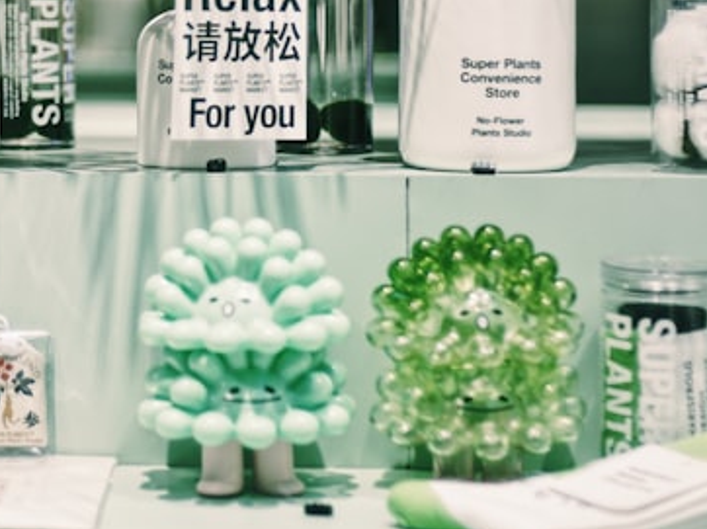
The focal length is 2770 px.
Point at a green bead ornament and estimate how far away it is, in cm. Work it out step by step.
Position in the image: (245, 352)
Edges: (237, 221), (258, 490)
Size in pixels = sqrt((258 - 237)^2 + (490 - 221)^2) = 270 px
Physical size ≈ 15.8 cm
Distance = focal length * physical size / size in pixels = 2770 * 15.8 / 270 = 162.1 cm
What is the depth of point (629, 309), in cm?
164.2
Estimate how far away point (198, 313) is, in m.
1.616
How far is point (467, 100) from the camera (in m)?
1.696
